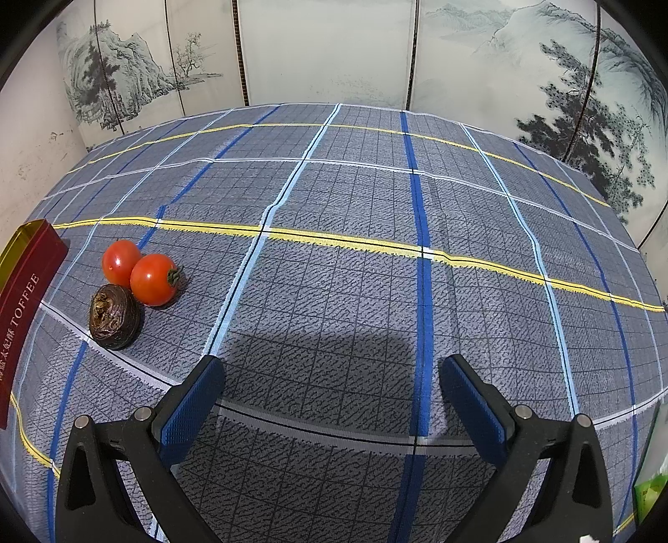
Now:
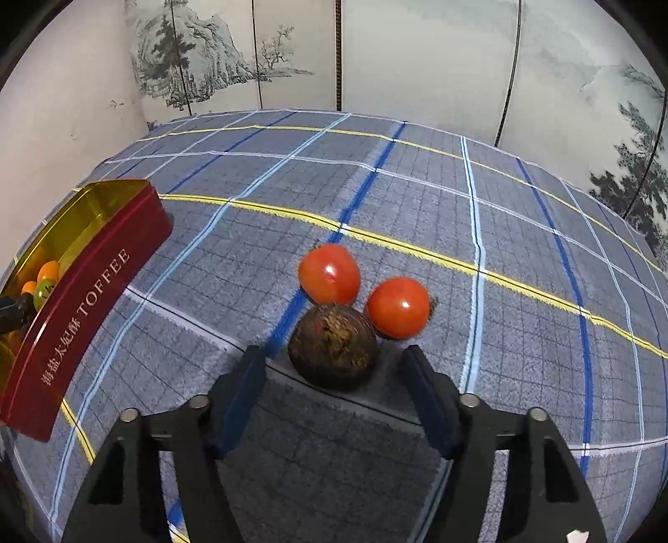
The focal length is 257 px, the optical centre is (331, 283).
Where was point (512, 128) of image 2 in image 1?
[422, 90]
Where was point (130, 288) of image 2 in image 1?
[42, 302]
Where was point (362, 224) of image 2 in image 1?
[174, 214]
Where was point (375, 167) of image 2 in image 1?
[215, 158]
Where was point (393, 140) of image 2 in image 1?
[253, 126]
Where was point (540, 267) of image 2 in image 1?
[365, 211]
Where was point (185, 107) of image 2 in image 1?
[117, 127]
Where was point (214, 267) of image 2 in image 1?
[80, 274]
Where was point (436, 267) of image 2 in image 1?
[218, 238]
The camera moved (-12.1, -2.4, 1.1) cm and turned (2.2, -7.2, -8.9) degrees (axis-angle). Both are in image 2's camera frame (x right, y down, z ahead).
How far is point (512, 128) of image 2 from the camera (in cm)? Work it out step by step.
Same point in image 1: (422, 90)
Lens distortion: too large to triangulate
Estimated depth ≈ 48.8 cm
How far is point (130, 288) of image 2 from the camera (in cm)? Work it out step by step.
Same point in image 1: (42, 302)
Lens distortion: too large to triangulate
Estimated depth ≈ 15.1 cm
